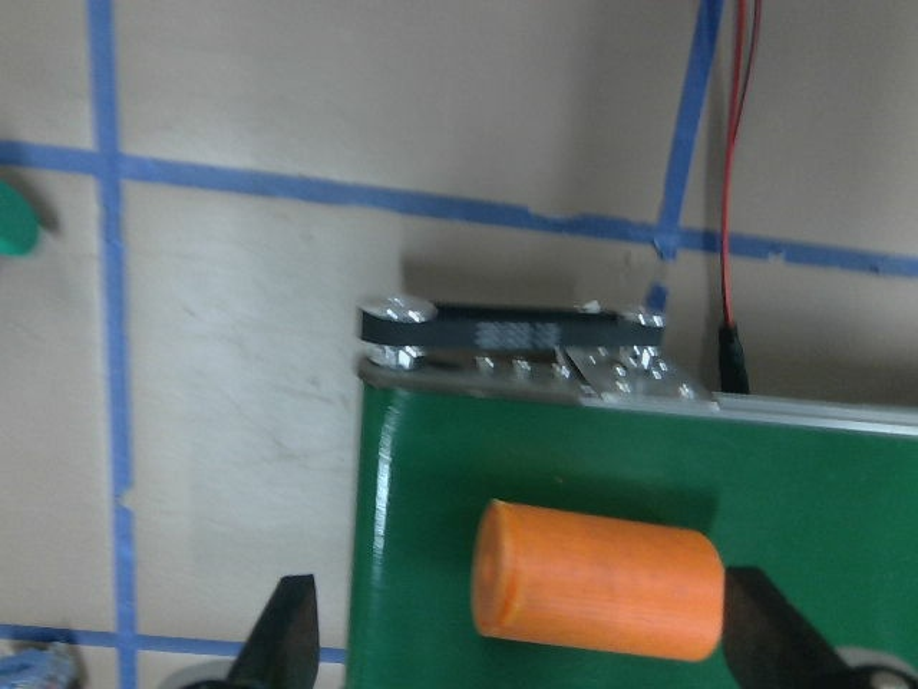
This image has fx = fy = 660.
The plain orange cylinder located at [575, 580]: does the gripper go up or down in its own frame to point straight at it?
Down.

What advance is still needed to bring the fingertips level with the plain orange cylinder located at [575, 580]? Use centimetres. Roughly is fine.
8 cm.

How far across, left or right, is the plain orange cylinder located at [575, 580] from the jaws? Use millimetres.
29 mm to the right.

